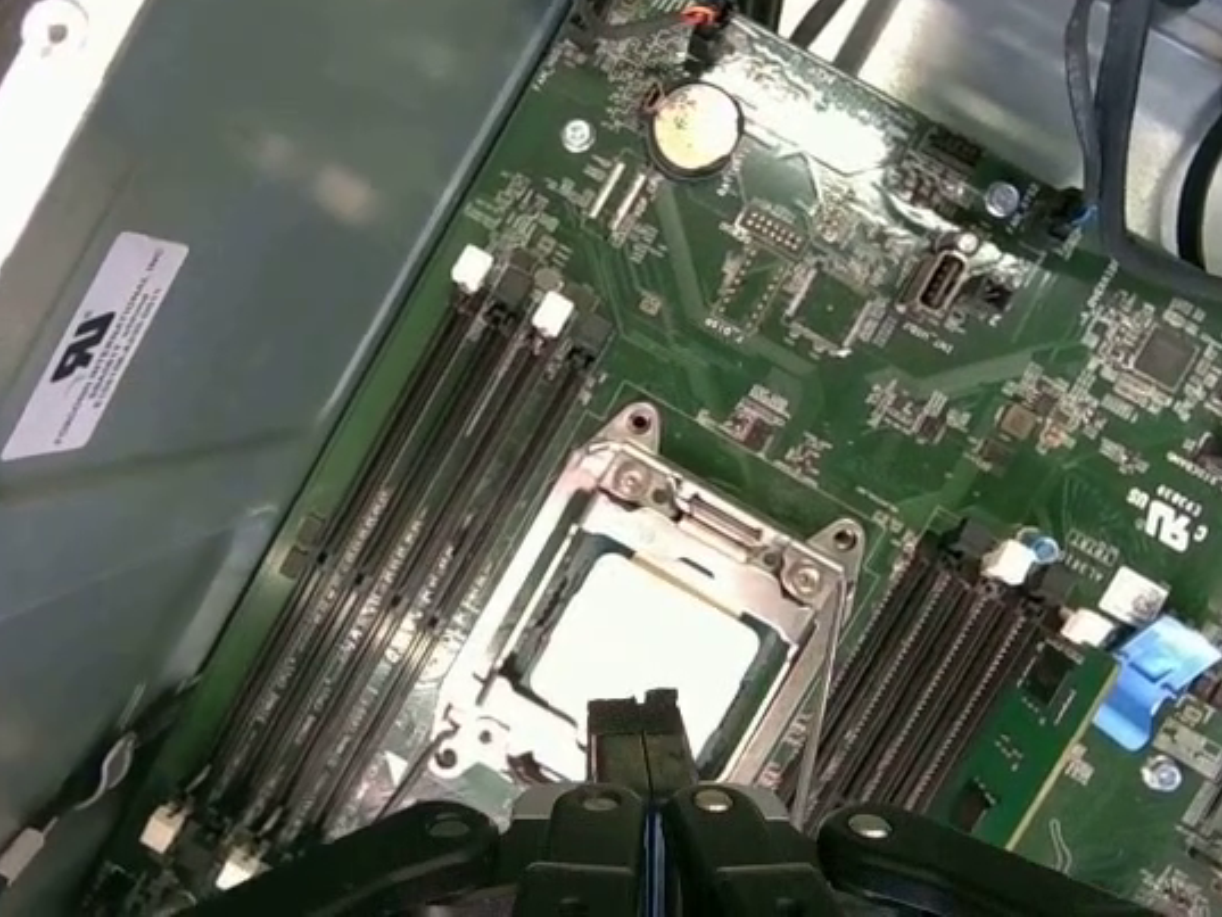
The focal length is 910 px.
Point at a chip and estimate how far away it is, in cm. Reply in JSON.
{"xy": [1168, 353], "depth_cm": 21.0}
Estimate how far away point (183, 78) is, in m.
0.10
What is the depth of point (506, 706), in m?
0.21
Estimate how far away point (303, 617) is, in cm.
21.6
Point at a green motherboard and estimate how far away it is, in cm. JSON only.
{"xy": [870, 331], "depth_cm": 21.3}
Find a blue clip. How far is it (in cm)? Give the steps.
Position in the image: (1168, 654)
Opposite edges: (1102, 731), (1191, 628)
Apparent size = sqrt((1191 - 1102)**2 + (731 - 628)**2) = 136 px
Actual size ~ 3.1 cm
Distance from the camera = focal length * actual size / apparent size = 910 * 3.1 / 136 = 20.7 cm
